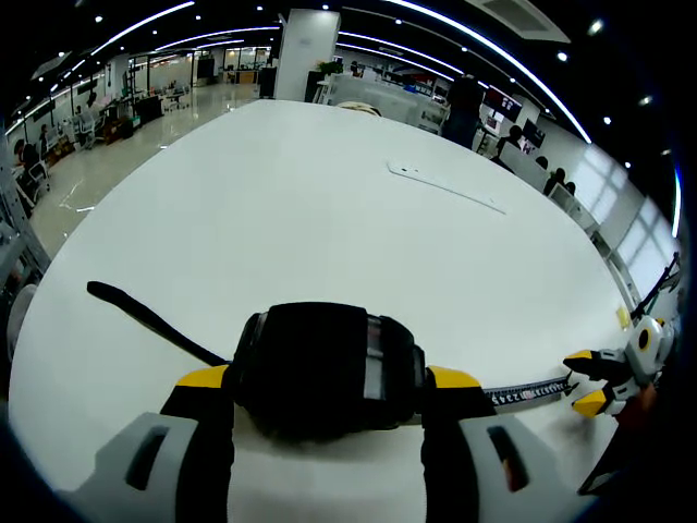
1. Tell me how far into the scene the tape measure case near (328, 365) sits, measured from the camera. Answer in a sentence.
I'd say 6.7 cm.
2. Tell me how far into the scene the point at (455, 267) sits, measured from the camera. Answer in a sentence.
I'd say 23.7 cm.
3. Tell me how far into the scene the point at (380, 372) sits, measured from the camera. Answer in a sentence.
I'd say 6.9 cm.
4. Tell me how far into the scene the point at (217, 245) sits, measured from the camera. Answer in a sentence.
I'd say 18.9 cm.
